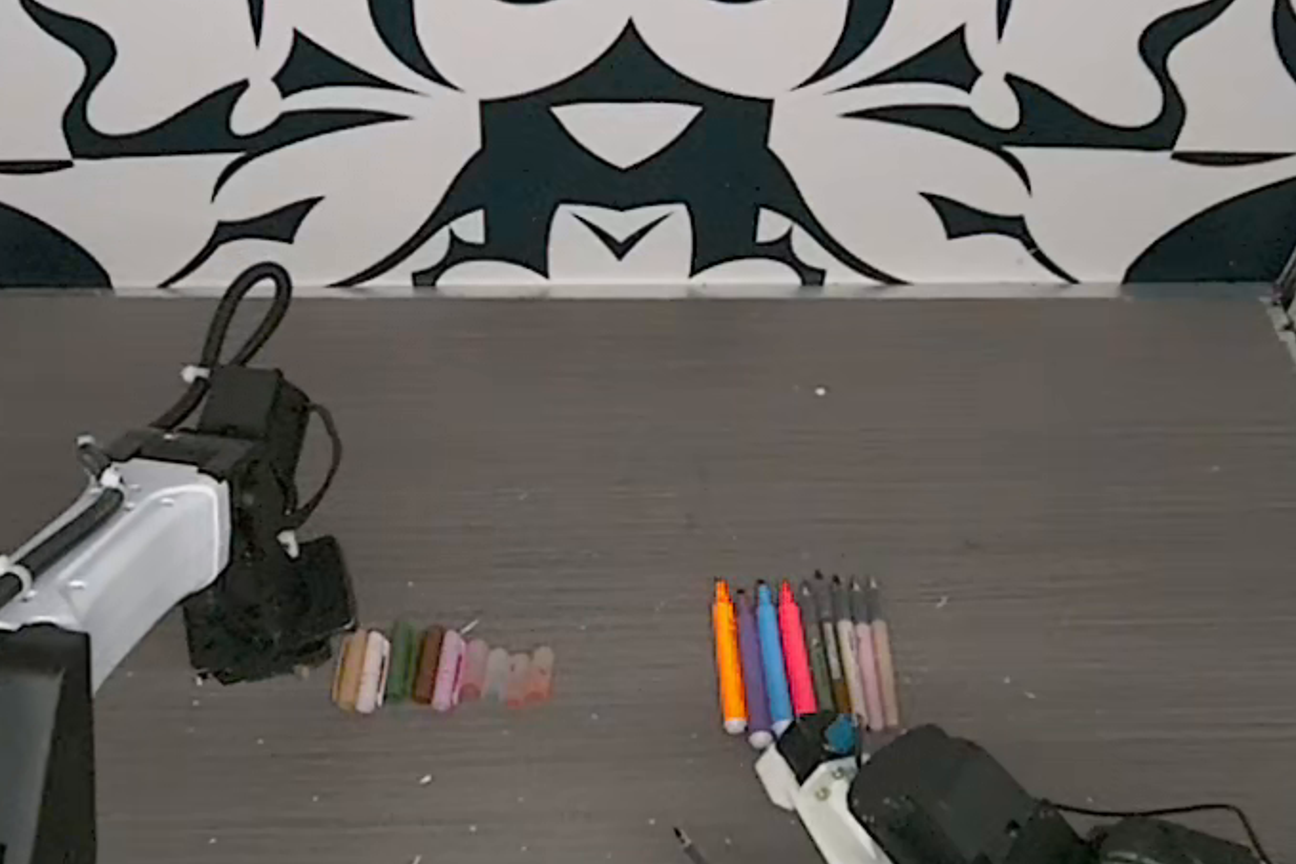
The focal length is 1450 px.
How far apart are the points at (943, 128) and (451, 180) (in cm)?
40.1
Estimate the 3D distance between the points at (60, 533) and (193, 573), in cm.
9.0
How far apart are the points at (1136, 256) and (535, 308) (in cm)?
52.4
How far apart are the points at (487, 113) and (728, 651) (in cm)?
46.4
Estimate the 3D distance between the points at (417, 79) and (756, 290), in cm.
35.2
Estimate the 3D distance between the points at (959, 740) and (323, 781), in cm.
48.1
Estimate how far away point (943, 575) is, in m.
1.05
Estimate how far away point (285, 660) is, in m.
0.88
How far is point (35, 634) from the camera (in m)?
0.52
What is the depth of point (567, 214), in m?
1.22
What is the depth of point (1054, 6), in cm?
107.5
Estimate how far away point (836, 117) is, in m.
1.15
